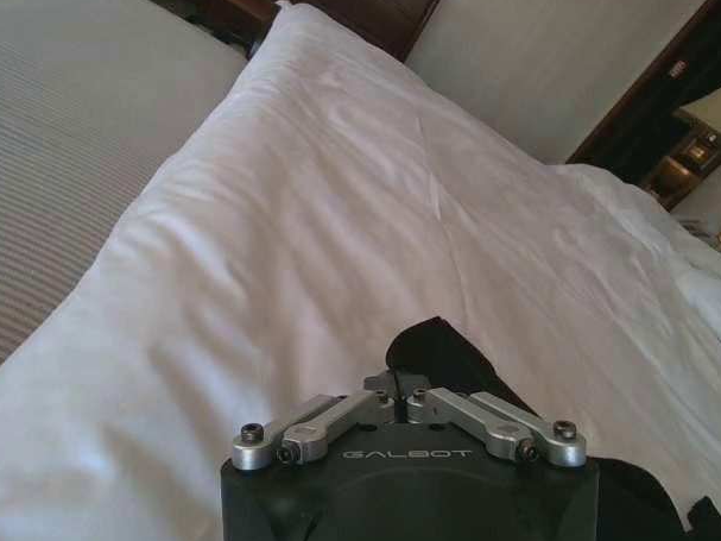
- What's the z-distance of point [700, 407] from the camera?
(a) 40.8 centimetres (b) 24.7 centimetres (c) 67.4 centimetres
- c
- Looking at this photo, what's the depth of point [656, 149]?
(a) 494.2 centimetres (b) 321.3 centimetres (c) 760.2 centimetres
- b
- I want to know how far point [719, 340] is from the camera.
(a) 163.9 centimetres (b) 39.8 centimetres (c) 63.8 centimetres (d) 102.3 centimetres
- d
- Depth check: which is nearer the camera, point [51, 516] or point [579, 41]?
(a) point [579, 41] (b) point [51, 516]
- b
